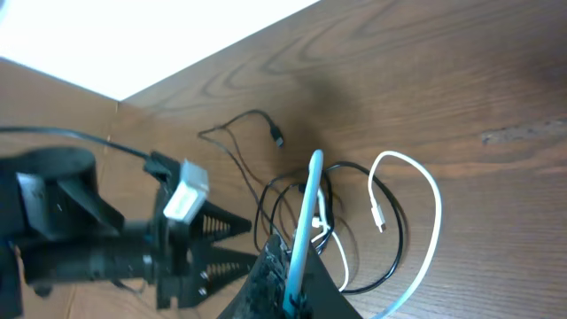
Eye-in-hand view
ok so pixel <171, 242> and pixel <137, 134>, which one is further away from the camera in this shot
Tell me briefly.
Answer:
Pixel <137, 134>, it's more distant.
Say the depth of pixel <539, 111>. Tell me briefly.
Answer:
298 millimeters.
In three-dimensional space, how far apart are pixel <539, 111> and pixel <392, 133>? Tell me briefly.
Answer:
Best guess: 150 millimeters.
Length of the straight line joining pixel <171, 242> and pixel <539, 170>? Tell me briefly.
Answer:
Estimated: 367 millimeters.
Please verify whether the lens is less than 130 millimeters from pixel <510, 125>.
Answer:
no
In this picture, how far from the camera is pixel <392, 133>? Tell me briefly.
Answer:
388 millimeters from the camera.
